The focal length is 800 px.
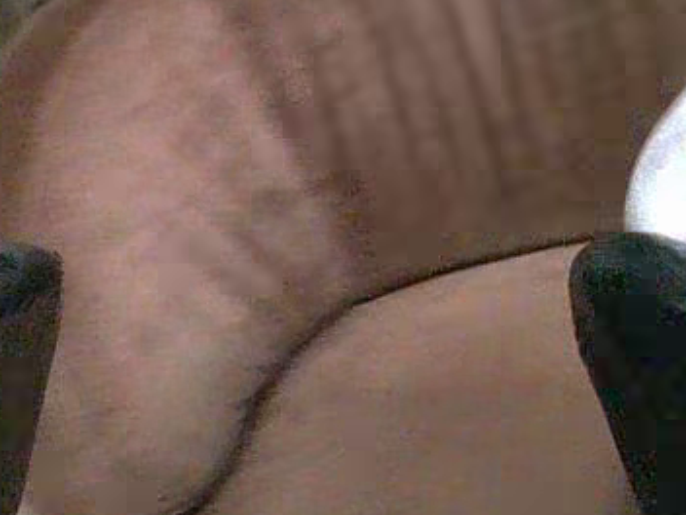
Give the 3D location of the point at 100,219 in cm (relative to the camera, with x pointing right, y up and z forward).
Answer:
(-16.5, 2.6, 52.7)

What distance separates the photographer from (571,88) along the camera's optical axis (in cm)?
66.5

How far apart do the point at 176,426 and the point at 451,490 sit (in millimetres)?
191

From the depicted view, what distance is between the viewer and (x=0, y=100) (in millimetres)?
552

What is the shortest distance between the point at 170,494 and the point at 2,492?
51.3cm

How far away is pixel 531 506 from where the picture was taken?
0.533 meters

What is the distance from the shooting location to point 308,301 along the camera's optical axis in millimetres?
687

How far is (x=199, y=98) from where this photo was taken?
596 millimetres

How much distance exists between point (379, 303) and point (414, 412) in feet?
0.457

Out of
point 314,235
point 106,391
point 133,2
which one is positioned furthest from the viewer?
point 314,235

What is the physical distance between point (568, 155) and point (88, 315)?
41.5cm

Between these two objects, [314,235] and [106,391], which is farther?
[314,235]

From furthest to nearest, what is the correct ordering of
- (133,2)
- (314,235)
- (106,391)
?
(314,235)
(133,2)
(106,391)

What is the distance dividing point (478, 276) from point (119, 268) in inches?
13.21

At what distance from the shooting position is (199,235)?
589 millimetres

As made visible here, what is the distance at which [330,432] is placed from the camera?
2.053 ft

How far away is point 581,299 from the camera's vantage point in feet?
0.332

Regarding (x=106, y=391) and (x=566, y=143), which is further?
(x=566, y=143)

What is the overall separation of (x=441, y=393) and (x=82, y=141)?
0.325 metres

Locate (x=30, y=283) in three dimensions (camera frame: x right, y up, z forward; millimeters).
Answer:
(-35, -3, 86)

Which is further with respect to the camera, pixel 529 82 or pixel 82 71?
pixel 529 82

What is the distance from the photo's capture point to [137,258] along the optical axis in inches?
21.29

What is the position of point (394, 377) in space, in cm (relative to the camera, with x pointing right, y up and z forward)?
(3.9, -9.4, 65.2)
